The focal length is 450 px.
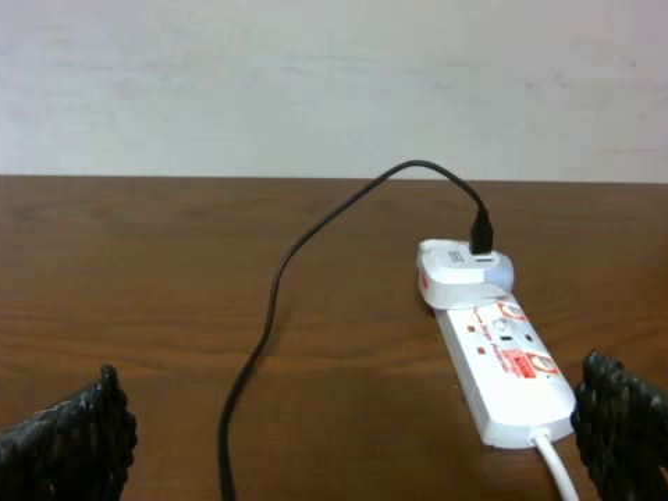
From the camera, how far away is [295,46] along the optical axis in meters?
0.533

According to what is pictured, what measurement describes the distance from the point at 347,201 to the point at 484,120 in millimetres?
213

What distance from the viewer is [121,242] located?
0.465 meters

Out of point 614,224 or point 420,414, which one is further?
point 614,224

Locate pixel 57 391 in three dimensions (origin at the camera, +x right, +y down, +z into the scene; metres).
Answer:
(-0.184, 0.094, 0.303)

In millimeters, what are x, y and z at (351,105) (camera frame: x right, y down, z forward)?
(22, -184, 571)

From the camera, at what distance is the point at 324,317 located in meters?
0.373

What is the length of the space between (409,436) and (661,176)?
59.3 cm

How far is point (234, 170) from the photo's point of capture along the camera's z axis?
61.2cm

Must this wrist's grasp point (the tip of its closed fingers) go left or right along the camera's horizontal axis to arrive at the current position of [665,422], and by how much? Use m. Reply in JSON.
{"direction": "right", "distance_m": 0.051}

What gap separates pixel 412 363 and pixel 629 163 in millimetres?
504

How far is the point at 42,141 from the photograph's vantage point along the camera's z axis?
58.1cm

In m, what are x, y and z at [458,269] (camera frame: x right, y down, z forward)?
(0.093, 0.014, 0.334)

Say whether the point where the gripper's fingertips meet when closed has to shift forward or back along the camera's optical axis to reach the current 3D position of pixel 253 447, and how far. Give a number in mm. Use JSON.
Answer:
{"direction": "forward", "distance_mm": 175}

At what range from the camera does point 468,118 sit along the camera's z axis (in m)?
0.583

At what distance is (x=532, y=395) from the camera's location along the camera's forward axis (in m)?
0.274

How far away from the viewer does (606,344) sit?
0.352 m

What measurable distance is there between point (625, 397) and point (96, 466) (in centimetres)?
9.7

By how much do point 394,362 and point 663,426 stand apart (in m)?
0.267

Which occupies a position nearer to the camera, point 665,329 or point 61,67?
point 665,329

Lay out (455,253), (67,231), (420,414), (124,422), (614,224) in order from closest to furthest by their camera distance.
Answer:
(124,422) → (420,414) → (455,253) → (67,231) → (614,224)

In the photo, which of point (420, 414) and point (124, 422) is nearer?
point (124, 422)

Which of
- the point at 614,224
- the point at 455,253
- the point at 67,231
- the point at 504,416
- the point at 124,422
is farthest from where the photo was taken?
the point at 614,224

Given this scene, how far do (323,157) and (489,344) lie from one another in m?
0.371

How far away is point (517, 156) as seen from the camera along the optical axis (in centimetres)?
61.1

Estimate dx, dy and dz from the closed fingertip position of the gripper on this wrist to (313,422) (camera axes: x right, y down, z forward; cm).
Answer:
(-1.4, 7.4, 19.1)

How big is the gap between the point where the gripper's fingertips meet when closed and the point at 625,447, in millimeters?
52
